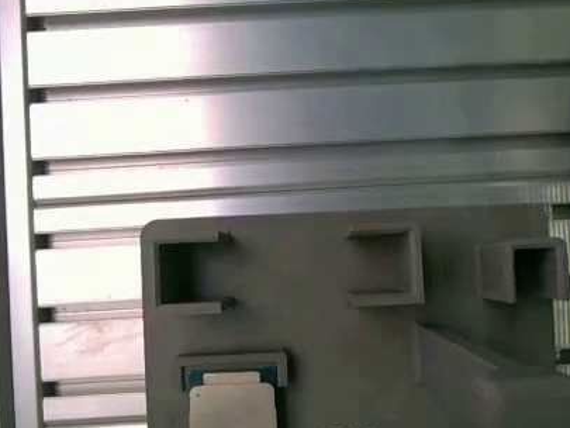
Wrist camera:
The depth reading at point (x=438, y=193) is 30 cm.
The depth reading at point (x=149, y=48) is 31 cm.
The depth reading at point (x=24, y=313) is 30 cm.
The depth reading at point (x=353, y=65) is 31 cm.
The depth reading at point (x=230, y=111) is 31 cm.
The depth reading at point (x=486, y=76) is 31 cm.
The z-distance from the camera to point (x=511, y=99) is 30 cm.
